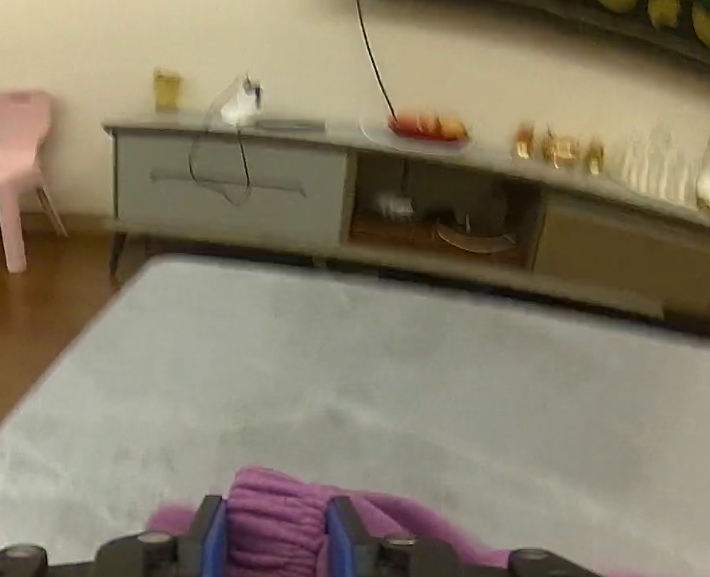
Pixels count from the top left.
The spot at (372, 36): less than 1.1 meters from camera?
No
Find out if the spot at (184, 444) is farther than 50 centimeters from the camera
No
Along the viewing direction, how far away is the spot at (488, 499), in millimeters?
329 millimeters
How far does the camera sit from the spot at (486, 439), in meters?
0.383 meters
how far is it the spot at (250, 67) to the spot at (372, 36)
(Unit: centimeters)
39.5 centimeters
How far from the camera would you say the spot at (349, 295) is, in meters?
0.556 meters
